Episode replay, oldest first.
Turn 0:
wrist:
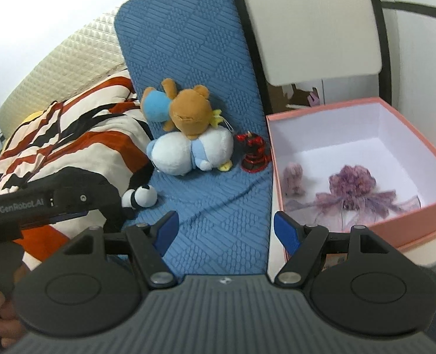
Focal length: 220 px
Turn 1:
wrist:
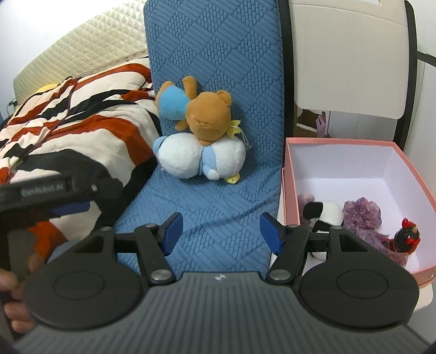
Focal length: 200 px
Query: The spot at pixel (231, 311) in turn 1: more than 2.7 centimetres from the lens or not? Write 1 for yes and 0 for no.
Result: 1
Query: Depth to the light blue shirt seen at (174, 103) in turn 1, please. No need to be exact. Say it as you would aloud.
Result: Forty-six centimetres
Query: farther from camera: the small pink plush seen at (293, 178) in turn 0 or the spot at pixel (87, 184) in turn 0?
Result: The spot at pixel (87, 184) in turn 0
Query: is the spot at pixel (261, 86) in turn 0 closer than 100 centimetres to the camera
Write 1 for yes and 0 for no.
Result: 1
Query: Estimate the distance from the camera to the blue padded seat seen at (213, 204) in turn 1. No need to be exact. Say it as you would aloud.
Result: Forty-seven centimetres
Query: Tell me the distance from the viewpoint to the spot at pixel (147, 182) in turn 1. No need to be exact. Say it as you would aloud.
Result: Fifty-seven centimetres
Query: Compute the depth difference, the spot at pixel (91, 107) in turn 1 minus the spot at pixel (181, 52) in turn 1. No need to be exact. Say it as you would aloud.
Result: Eighteen centimetres
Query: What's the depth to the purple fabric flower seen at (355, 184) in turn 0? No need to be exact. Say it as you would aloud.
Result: Thirty-six centimetres
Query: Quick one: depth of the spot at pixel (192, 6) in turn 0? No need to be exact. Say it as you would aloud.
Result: Forty-one centimetres
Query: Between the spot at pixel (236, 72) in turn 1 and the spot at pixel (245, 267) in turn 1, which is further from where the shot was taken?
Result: The spot at pixel (236, 72) in turn 1
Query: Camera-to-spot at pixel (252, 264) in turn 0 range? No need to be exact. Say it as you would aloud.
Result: Thirty-six centimetres
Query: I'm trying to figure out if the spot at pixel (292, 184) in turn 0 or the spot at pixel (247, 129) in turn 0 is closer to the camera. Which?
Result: The spot at pixel (292, 184) in turn 0
